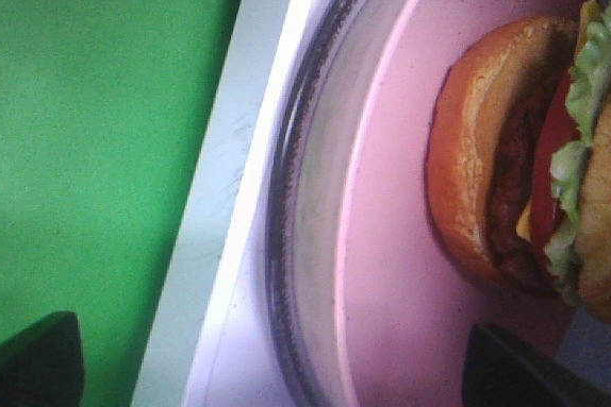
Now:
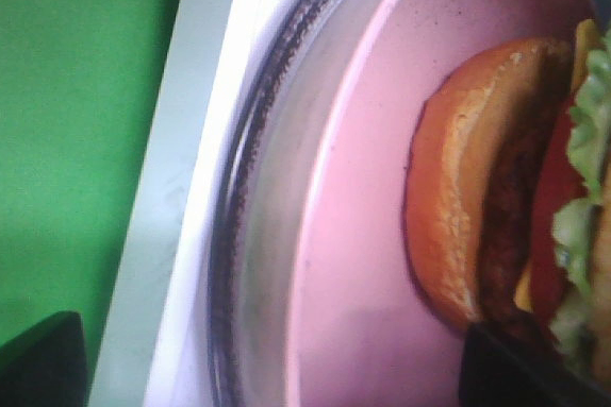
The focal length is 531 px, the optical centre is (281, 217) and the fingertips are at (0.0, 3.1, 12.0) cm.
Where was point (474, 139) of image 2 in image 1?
[490, 97]
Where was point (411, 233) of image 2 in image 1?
[431, 180]
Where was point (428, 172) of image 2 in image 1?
[449, 125]
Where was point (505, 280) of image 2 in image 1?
[509, 214]
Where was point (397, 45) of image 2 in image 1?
[429, 16]
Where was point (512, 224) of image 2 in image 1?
[517, 168]
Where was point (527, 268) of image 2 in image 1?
[528, 203]
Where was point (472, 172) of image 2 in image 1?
[486, 125]
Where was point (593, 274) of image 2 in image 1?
[581, 205]
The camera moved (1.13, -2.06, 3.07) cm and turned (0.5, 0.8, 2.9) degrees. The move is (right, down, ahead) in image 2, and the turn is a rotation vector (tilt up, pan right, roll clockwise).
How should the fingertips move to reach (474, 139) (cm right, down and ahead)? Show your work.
Same point in image 1: (490, 97)
Lens distortion: small
With the camera's turn undone = (490, 97) rotated by (-0.5, -0.8, -2.9) degrees = (475, 92)
Shift in y = 92 - 139 = -47 px
Pixels from centre = 92 - 217 = -125 px
Depth = (focal length * move down - pixels from centre * move ahead) / shift = (531 * (-2.06) - (-125) * 3.07) / (-47) = (-1093.86 - (-383.75)) / (-47) = -710.11 / (-47) = 15.1 cm
Right of the camera = (x - centre x) * depth / focal length = (474 - 281) * 15.1 / 531 = 5.5 cm
Down from the camera = (y - centre y) * depth / focal length = (139 - 217) * 15.1 / 531 = -2.2 cm
From the fingertips = (right, down, depth) - fingertips = (5.5, -2.2, 15.1) - (0.0, 3.1, 12.0) = (5.5, -5.3, 3.1) cm
If I closed now, would that point be between the fingertips? no
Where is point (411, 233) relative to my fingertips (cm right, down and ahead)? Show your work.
Same point in image 1: (431, 180)
Lens distortion: small
With the camera's turn undone = (431, 180) rotated by (-0.5, -0.8, -2.9) degrees = (421, 177)
Shift in y = 177 - 233 = -56 px
Pixels from centre = 177 - 217 = -40 px
Depth = (focal length * move down - pixels from centre * move ahead) / shift = (531 * (-2.06) - (-40) * 3.07) / (-56) = (-1093.86 - (-122.8)) / (-56) = -971.06 / (-56) = 17.3 cm
Right of the camera = (x - centre x) * depth / focal length = (411 - 281) * 17.3 / 531 = 4.2 cm
Down from the camera = (y - centre y) * depth / focal length = (233 - 217) * 17.3 / 531 = 0.5 cm
From the fingertips = (right, down, depth) - fingertips = (4.2, 0.5, 17.3) - (0.0, 3.1, 12.0) = (4.2, -2.6, 5.3) cm
If I closed now, would that point be between the fingertips? no
